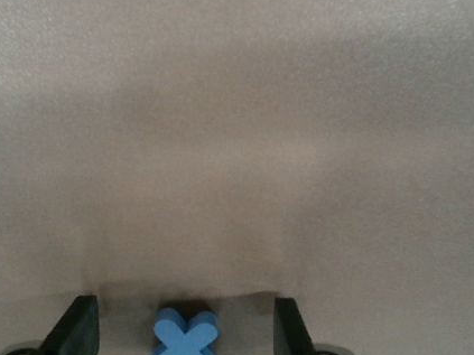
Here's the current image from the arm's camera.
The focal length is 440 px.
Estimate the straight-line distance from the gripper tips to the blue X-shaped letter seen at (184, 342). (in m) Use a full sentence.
The straight-line distance between the gripper tips and the blue X-shaped letter seen at (184, 342) is 0.015 m.

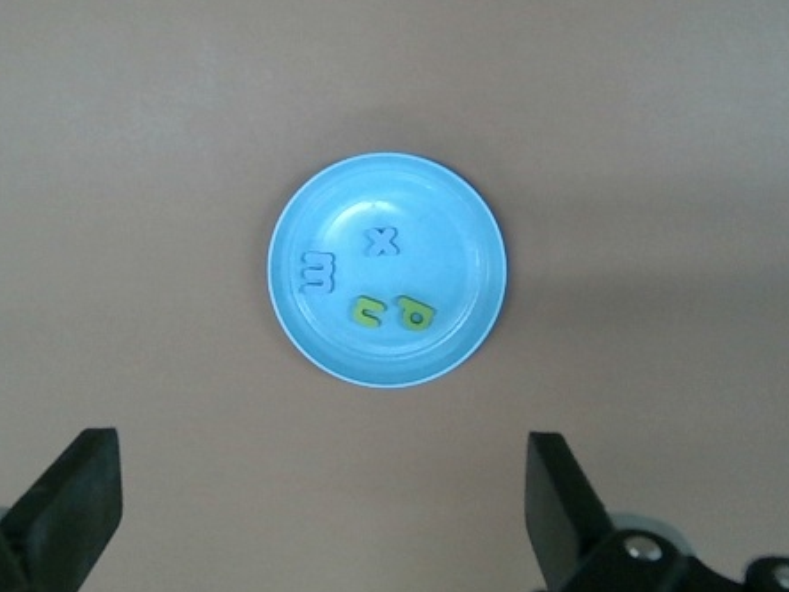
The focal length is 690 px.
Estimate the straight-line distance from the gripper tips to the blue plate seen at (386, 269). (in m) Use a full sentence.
The straight-line distance between the gripper tips and the blue plate seen at (386, 269) is 0.434 m.

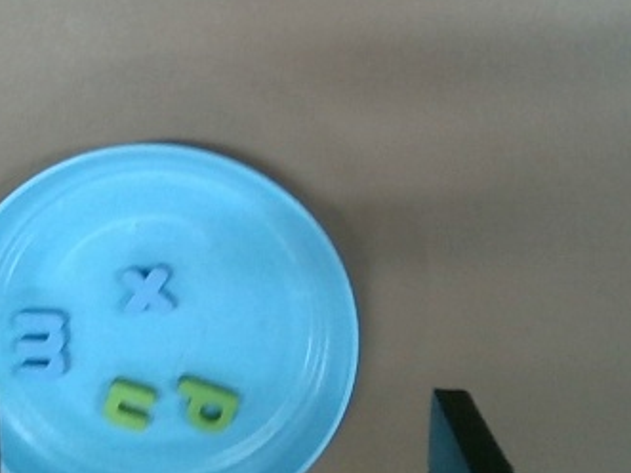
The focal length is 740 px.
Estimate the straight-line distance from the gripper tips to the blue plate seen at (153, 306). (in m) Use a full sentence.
The straight-line distance between the gripper tips and the blue plate seen at (153, 306) is 0.210 m.

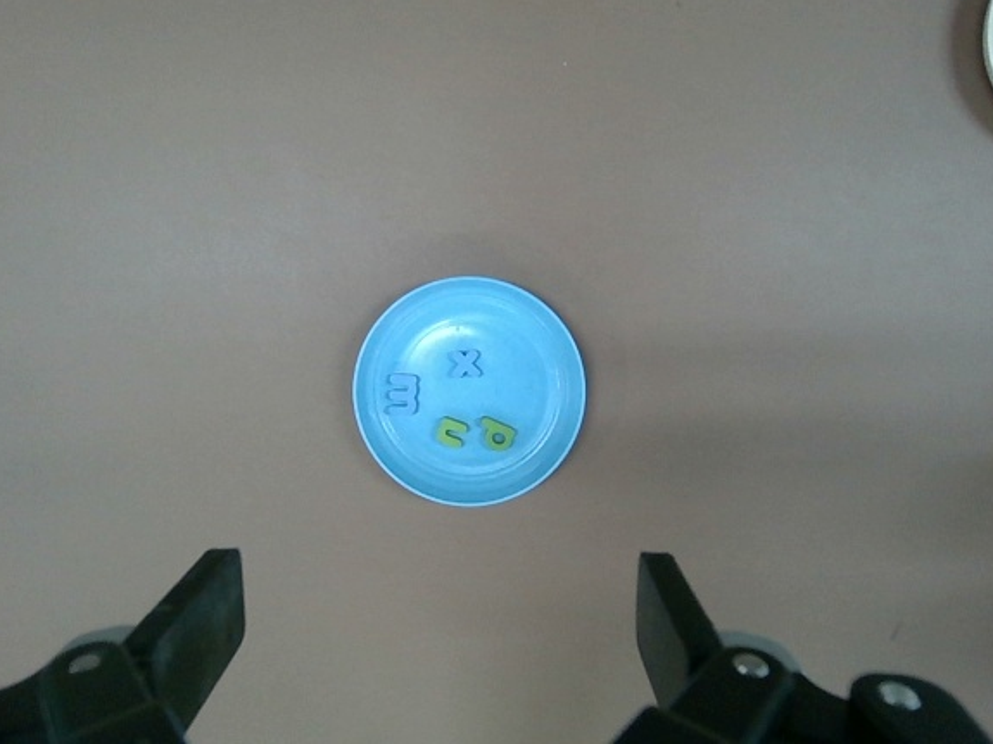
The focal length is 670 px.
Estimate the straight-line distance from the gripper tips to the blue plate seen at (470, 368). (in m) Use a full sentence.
The straight-line distance between the gripper tips and the blue plate seen at (470, 368) is 0.432 m.

